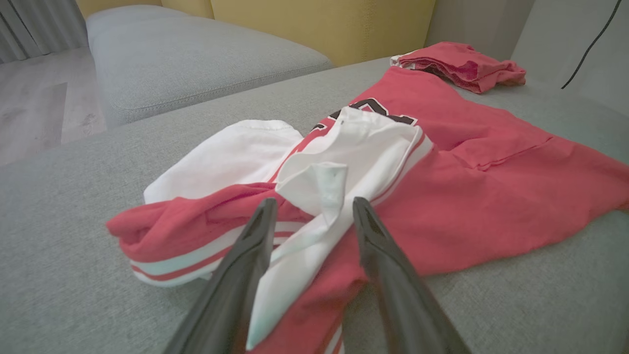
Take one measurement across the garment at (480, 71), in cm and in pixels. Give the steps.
Physical size ≈ 17.5 cm
Opposite edges: (416, 50), (519, 84)
Size in pixels = √((519 − 416)² + (84 − 50)²) = 108 px
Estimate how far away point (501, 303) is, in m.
0.135
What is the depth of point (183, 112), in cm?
30.7
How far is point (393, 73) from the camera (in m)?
0.339
